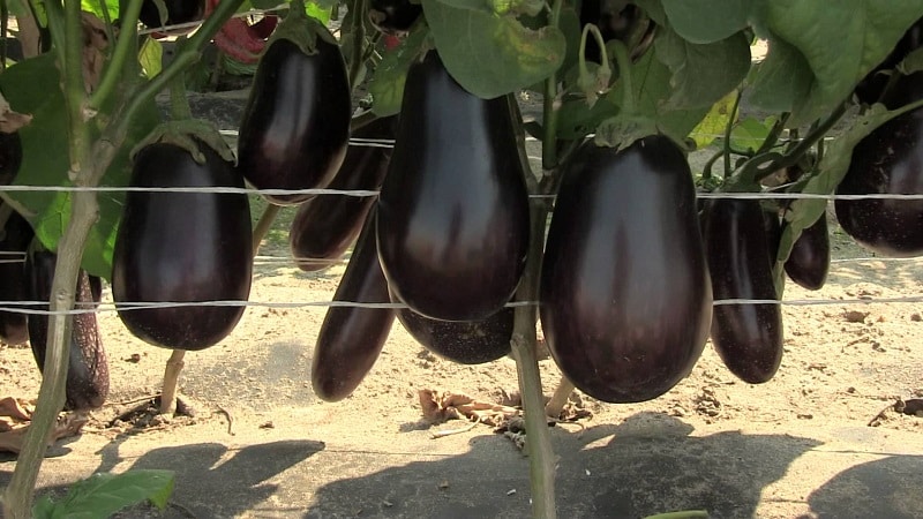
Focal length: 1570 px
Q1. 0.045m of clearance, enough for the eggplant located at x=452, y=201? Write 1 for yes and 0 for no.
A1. 0

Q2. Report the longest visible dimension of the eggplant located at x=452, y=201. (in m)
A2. It's 0.169m long.

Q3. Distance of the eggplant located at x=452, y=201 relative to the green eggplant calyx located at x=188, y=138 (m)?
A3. Estimated: 0.221m.

